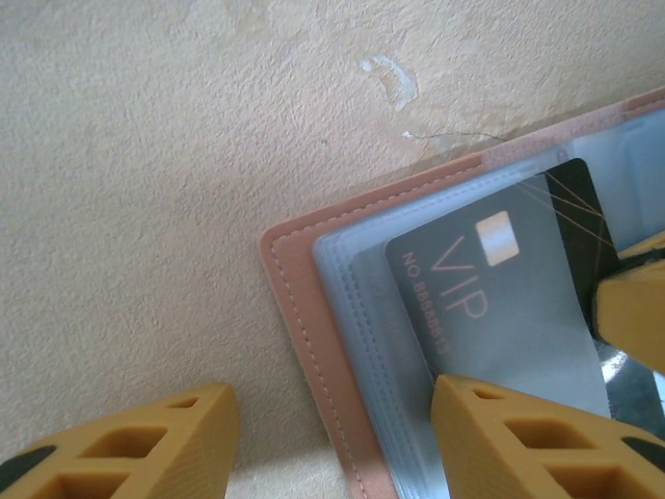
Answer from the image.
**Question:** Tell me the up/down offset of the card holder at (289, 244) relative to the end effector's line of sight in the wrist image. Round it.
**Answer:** Up 3 centimetres.

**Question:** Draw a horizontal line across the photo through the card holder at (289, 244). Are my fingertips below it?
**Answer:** Yes.

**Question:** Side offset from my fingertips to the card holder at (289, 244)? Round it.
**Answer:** Left 1 centimetre.

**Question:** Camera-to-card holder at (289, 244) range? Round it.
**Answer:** Approximately 9 centimetres.

